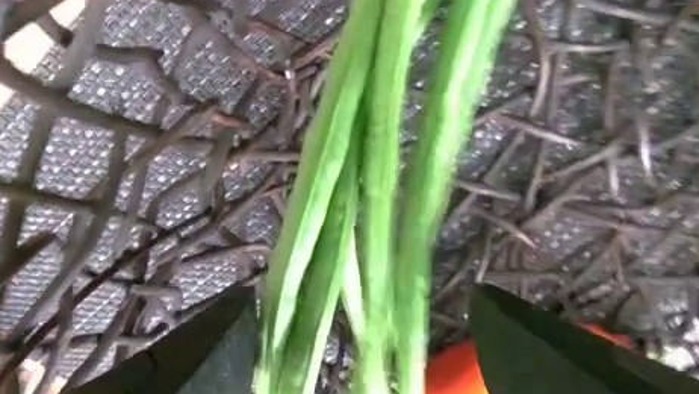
Prompt: Please report the distance between the lens and the spot at (295,56). Measure in cm.
Response: 16.9

Prompt: What is the depth value of the small orange-red fruit located at (459,393), in cm?
Response: 19.1

Prompt: the depth at the spot at (147,79), in cm?
Response: 17.0

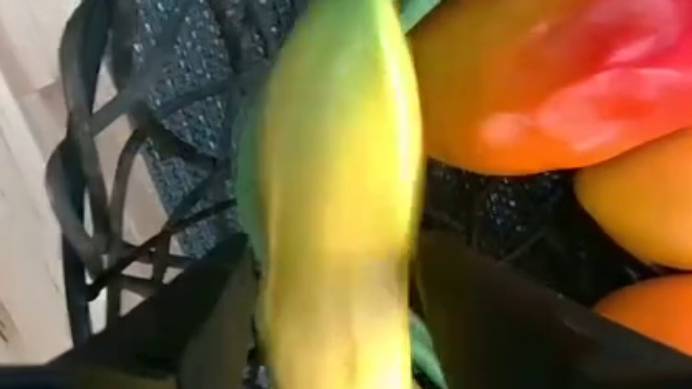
Prompt: Please report the distance between the lens and the spot at (449,192). Measure in cm.
Response: 20.5

Prompt: What is the depth value of the yellow banana located at (333,161), in cm?
Response: 9.8

Prompt: the depth at the red-yellow pepper located at (646,12), in cm?
Response: 12.1

